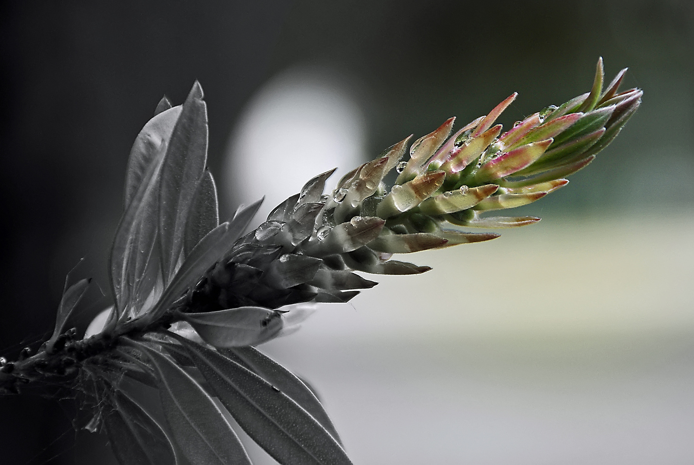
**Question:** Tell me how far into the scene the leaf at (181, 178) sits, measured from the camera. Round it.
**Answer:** 14 centimeters

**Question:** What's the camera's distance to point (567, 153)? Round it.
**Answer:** 14 centimeters

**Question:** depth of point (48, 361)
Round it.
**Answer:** 15 centimeters

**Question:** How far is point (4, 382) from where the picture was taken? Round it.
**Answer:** 15 centimeters

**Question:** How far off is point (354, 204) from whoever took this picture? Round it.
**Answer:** 14 centimeters

